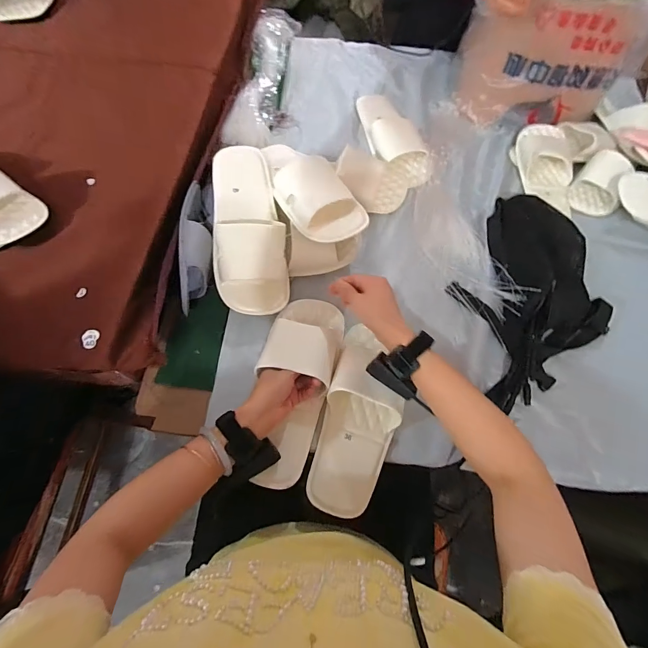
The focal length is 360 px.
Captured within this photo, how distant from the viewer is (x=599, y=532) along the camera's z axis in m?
0.745

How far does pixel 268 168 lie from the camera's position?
1.923 ft

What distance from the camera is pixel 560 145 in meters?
0.706

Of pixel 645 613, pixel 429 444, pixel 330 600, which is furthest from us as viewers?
pixel 645 613

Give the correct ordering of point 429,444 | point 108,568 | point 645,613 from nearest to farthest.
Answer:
point 108,568
point 429,444
point 645,613

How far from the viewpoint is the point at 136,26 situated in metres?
0.719

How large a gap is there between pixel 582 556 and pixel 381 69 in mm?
976

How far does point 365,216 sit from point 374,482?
0.392 metres

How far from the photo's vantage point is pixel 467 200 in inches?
27.63

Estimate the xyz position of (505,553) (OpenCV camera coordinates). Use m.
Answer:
(0.165, 0.209, 0.325)

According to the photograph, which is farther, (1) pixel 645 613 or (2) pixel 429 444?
(1) pixel 645 613

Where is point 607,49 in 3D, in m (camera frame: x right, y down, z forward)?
(0.522, -0.506, 0.657)

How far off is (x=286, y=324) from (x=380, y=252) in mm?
230

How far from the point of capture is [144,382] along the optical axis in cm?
54.0

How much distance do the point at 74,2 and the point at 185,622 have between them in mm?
1052

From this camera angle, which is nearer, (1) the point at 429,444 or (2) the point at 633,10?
(1) the point at 429,444

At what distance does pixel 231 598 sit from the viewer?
264 millimetres

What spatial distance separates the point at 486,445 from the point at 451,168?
0.572 m

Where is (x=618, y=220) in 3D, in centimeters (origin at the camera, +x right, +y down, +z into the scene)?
(57.4, -20.1, 69.5)

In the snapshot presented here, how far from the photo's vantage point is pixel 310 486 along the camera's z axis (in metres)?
0.488

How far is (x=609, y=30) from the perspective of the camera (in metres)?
0.630

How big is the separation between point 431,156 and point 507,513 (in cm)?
61.8

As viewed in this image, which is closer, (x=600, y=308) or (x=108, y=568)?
(x=108, y=568)
